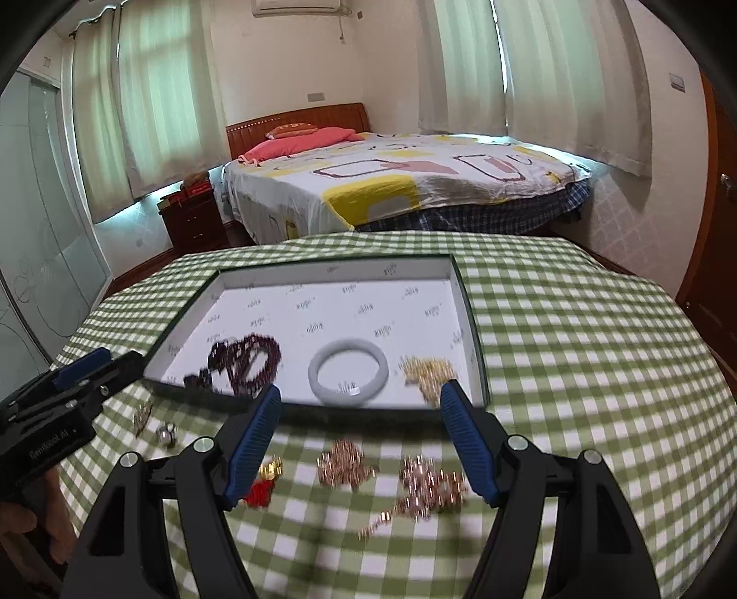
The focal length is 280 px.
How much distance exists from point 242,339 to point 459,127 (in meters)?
1.928

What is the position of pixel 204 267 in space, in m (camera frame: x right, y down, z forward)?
(-0.295, -0.095, 0.475)

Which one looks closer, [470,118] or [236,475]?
[236,475]

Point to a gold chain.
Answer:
(426, 371)

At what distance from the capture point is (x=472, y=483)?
71mm

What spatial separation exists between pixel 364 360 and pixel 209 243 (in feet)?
7.088

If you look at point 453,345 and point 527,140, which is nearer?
point 453,345

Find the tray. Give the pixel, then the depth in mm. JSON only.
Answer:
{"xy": [470, 323], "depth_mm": 232}

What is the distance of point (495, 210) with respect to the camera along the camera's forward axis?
73.5cm

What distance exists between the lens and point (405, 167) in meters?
0.665

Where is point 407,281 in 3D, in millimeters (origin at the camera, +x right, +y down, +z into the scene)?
(61, -43, 342)

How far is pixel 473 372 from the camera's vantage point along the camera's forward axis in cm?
21.0

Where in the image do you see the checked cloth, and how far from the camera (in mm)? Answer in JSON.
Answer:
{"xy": [576, 350], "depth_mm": 220}

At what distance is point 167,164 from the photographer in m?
1.666

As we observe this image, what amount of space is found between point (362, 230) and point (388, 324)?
0.334 metres

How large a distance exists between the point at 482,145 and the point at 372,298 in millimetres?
1382

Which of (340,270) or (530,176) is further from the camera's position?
(530,176)

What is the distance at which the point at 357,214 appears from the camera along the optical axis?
21.35 inches

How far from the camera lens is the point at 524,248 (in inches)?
16.88

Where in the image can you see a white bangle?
(349,372)

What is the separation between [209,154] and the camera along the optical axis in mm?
1806
